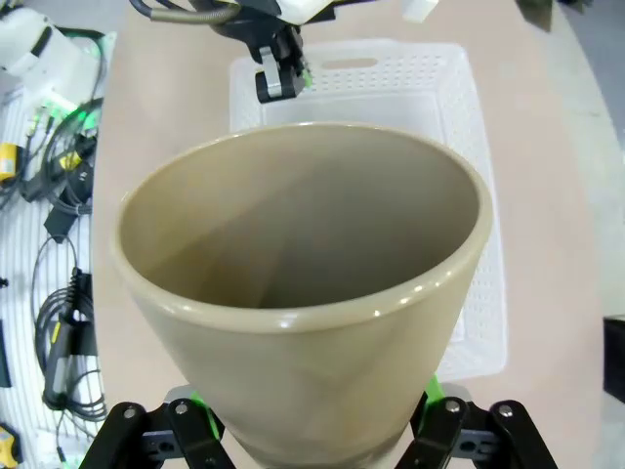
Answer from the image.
How far do you reckon point (155,213) is from point (557,102)? Measure in centimetres. Round it. Say it as you would aloud.
Answer:
Forty-five centimetres.
How far do you reckon point (313,233) is from point (415,149)? Measure in centimetres. Round it. Say it as you would aloud.
Answer:
Five centimetres.
How far do you reckon point (342,270) is from point (79,326)? Measure in centimetres. Round it. Say it as you would aloud.
Answer:
Fifty-five centimetres.
quick q: point (313,233) under 30 centimetres from the cam? True or false?
Answer:
True.
How far off is point (415,149) from whoever took this picture? Measure in centimetres. Round it. Say it as you would aloud.
Answer:
Ten centimetres.
